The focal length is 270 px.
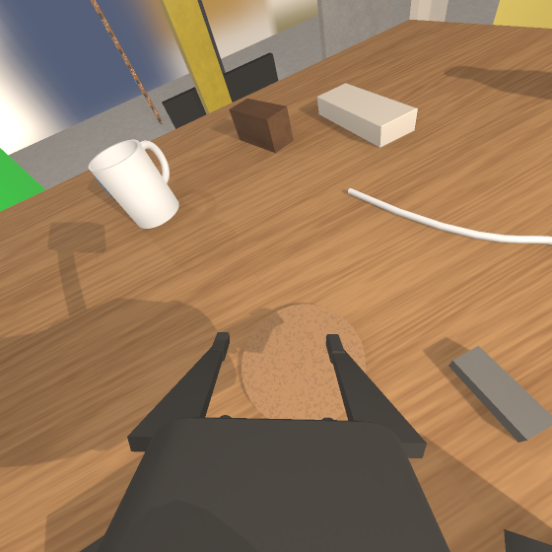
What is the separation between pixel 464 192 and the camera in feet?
0.864

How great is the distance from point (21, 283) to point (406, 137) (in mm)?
545

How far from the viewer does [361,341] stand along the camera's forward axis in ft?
0.660

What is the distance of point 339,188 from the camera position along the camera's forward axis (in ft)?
1.031

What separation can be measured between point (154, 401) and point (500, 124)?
464 millimetres

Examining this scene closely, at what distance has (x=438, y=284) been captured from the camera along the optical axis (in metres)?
0.213

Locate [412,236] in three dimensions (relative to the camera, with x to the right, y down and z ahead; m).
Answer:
(0.127, -0.037, 0.248)

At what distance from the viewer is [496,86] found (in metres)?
0.362

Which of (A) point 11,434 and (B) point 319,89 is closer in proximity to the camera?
(A) point 11,434

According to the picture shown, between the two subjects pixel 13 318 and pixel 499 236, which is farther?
pixel 13 318

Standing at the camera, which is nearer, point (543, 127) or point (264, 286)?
point (264, 286)

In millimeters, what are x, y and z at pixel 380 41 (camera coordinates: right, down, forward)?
(225, -502, 573)

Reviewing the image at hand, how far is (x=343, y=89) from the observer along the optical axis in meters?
0.411

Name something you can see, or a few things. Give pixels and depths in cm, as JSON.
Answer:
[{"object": "coaster", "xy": [298, 363], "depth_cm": 19.9}, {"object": "mug", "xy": [137, 181], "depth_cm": 31.5}, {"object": "block", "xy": [502, 394], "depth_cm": 15.3}]

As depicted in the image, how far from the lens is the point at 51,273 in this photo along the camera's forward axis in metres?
0.357

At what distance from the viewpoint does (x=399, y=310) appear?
20.8 cm

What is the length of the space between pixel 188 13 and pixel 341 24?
0.896 metres

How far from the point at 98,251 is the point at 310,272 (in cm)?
29.5
